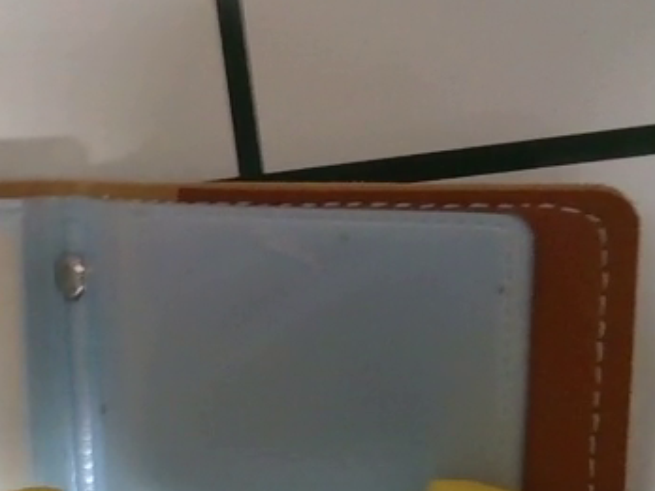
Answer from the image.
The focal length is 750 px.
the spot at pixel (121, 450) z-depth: 10 cm
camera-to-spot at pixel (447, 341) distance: 9 cm
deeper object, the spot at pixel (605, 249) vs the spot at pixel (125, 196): the spot at pixel (125, 196)
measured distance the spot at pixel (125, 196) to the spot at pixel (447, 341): 5 cm
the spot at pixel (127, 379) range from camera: 10 cm
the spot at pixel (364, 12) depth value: 10 cm
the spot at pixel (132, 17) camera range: 11 cm
